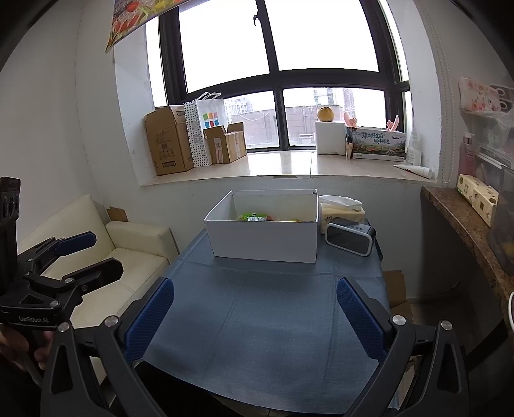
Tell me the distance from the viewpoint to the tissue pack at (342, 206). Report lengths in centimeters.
51.4 cm, roughly.

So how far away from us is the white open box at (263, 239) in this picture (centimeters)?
The depth is 47.5 cm.

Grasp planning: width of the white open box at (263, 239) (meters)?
I'd put it at 0.277 m.

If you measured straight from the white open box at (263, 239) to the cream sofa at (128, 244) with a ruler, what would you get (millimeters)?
Around 1075 mm.

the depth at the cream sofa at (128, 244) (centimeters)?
It's 112.0 cm away.

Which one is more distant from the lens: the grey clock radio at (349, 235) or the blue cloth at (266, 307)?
It's the grey clock radio.

